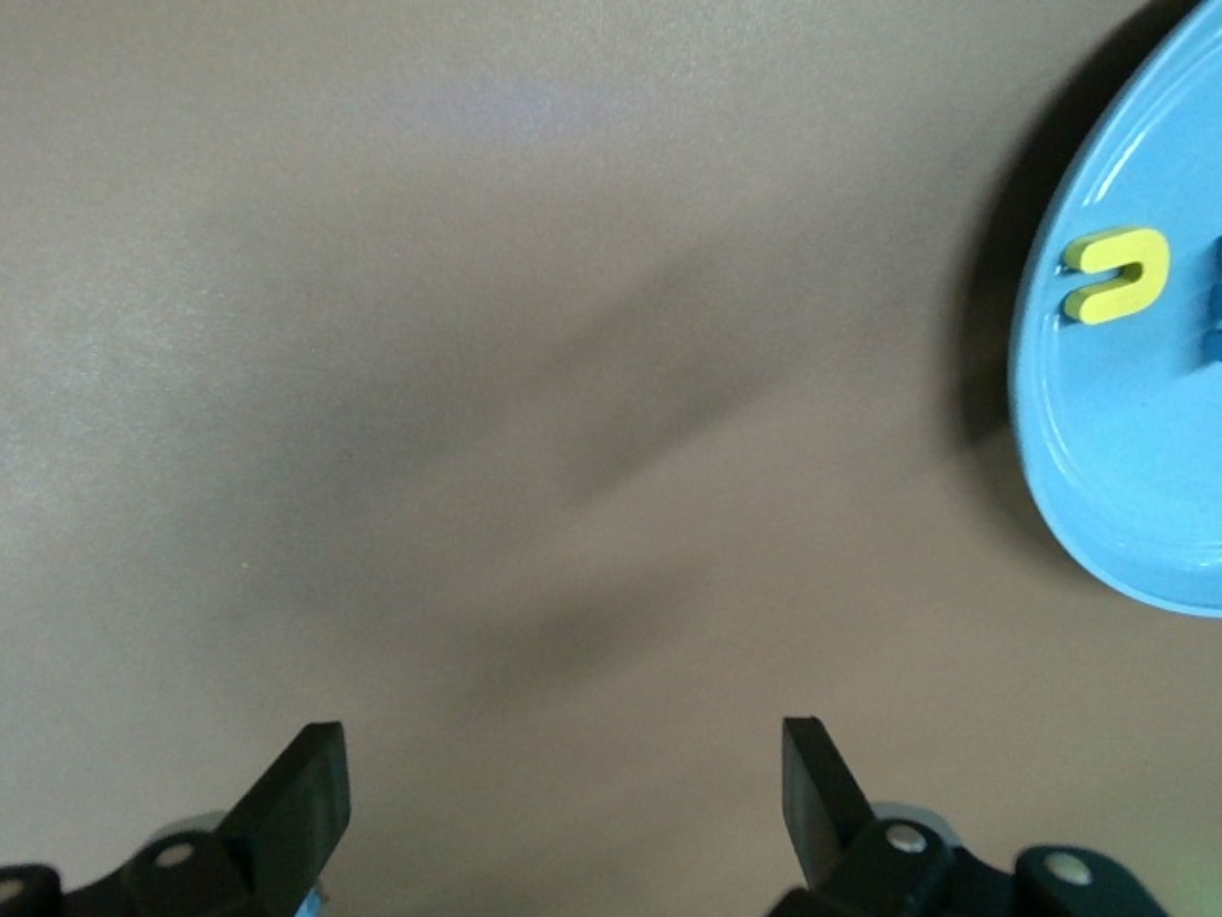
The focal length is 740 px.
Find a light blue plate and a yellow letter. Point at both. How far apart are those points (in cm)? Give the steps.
Light blue plate: pixel (1114, 400), depth ≈ 22.1 cm
Yellow letter: pixel (1131, 249), depth ≈ 19.5 cm
Gap across the image ≈ 4.0 cm
Depth gap = 22.1 - 19.5 = 2.6 cm
Total distance = √(gap across the image² + depth gap²) = √(4.0² + 2.6²) = 4.8 cm
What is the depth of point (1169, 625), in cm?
26.5
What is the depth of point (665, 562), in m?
0.24
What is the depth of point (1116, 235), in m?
0.19
